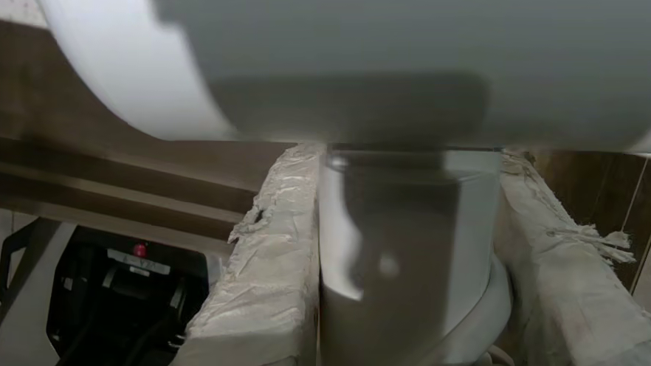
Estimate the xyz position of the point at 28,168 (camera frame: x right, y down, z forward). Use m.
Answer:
(-0.509, -0.025, 0.857)

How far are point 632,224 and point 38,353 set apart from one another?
112.3cm

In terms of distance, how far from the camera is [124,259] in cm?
95.2

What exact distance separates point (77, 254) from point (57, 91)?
313 mm

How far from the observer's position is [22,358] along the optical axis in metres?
1.033

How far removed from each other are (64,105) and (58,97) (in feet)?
0.051

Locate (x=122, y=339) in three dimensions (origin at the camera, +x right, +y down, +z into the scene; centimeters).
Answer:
(-41.0, 31.9, 99.4)

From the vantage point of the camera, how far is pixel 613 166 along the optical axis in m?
0.605

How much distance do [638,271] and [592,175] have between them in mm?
181

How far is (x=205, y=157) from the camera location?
868 millimetres

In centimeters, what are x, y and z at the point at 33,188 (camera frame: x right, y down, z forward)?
(-47.2, 0.9, 80.9)

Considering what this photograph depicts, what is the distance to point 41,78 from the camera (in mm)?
867

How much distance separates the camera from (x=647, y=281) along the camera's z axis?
1.693 ft

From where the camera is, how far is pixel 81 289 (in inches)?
38.80

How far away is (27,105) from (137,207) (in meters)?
0.294

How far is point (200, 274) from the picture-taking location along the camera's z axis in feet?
3.074

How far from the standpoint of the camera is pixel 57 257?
0.960 meters

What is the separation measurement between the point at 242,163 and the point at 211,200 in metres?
0.085
